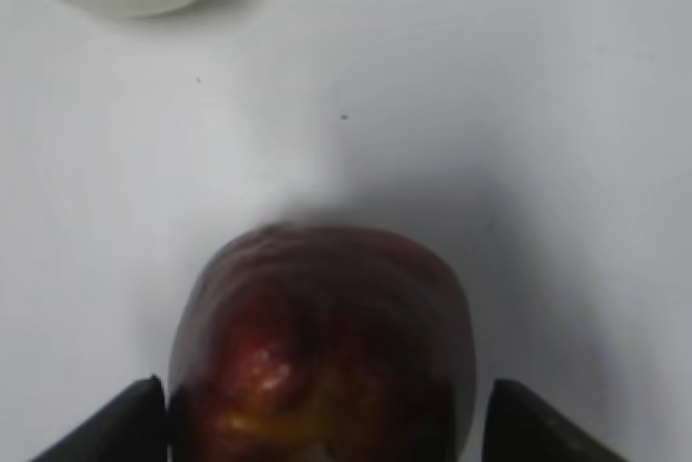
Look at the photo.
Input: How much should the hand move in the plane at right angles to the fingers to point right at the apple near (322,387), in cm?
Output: About 0.1 centimeters left and 2.3 centimeters up.
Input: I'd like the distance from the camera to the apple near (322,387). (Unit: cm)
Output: 9.2 centimeters from the camera.
